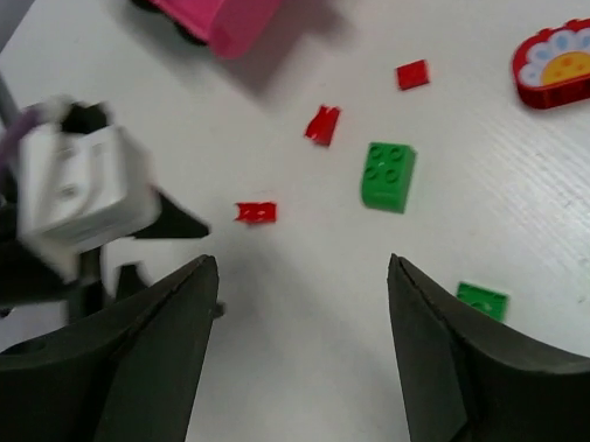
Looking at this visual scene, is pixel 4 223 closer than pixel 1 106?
Yes

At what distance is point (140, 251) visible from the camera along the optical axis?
0.478 meters

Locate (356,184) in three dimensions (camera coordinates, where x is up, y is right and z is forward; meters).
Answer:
(0.029, 0.049, 0.361)

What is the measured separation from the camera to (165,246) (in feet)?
1.511

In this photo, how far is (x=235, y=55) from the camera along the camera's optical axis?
0.366 m

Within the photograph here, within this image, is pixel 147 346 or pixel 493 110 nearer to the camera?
pixel 147 346

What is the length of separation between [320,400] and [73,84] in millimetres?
506

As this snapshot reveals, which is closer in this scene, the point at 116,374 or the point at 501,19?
the point at 116,374

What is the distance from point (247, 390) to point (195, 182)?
7.89 inches

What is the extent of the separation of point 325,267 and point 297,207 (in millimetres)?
58

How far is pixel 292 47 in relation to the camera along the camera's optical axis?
0.420 meters

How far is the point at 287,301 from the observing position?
1.231 ft

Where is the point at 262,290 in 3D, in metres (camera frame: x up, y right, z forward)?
(-0.059, -0.027, 0.390)

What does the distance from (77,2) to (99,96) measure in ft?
0.559

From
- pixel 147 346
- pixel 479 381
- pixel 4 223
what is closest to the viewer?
pixel 479 381

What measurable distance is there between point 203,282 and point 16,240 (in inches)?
5.89

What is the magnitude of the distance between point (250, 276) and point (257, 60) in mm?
207

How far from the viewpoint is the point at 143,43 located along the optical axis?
1.770 feet

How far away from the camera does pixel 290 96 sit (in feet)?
1.351

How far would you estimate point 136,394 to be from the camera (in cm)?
8.7

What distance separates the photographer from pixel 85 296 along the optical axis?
0.252 metres

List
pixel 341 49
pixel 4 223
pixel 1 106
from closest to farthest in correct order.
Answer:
pixel 4 223
pixel 341 49
pixel 1 106

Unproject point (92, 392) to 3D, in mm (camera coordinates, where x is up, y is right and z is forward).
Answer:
(-26, -31, 71)
